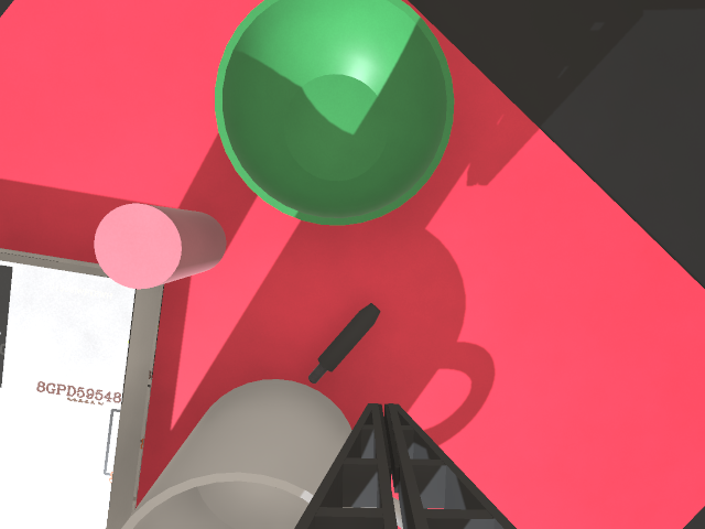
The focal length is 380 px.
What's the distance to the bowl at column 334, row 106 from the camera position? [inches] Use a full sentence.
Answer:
The camera sees the bowl at column 334, row 106 at a depth of 7.2 in.
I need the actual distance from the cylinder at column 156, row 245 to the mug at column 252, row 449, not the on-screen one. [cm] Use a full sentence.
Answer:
The distance from the cylinder at column 156, row 245 to the mug at column 252, row 449 is 8.1 cm.
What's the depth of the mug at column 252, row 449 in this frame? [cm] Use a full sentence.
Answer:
The camera sees the mug at column 252, row 449 at a depth of 13.5 cm.
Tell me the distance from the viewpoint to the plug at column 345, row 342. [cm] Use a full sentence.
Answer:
The camera is separated from the plug at column 345, row 342 by 18.7 cm.
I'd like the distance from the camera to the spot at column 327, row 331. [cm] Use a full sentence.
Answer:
Relative to the camera, the spot at column 327, row 331 sits at a depth of 19.7 cm.
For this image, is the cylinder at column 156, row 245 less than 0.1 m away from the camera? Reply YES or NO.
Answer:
NO.
